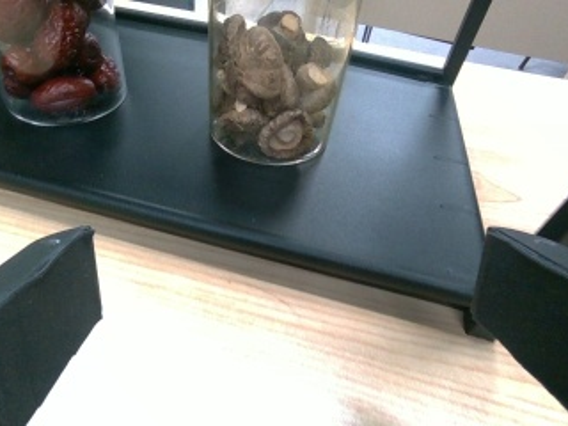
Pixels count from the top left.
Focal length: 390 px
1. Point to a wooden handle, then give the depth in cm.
There isn't a wooden handle in this view.
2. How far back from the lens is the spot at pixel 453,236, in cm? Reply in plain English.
The depth is 17.0cm.
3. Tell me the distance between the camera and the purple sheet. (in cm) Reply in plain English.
I can't answer that: there isn't a purple sheet in the photo.
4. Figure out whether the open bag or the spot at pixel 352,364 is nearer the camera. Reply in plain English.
I don't see the open bag anywhere in the frame.
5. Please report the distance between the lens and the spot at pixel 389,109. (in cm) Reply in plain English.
Around 24.4cm.
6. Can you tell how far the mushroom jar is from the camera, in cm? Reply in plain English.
16.3cm.
